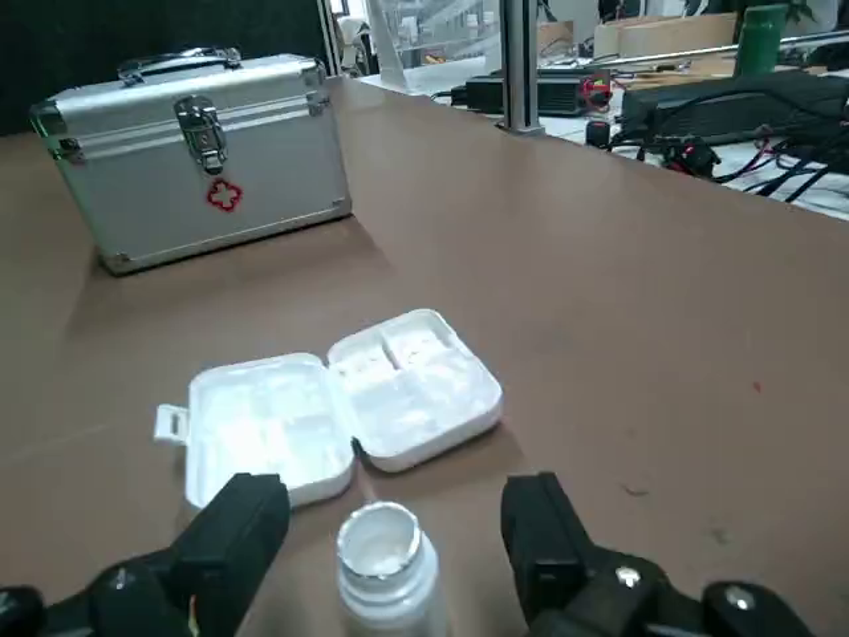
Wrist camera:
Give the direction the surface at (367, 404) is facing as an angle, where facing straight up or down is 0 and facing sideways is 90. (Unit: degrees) 6
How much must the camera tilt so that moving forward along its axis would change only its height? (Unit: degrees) 58
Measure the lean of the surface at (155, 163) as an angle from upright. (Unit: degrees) 0
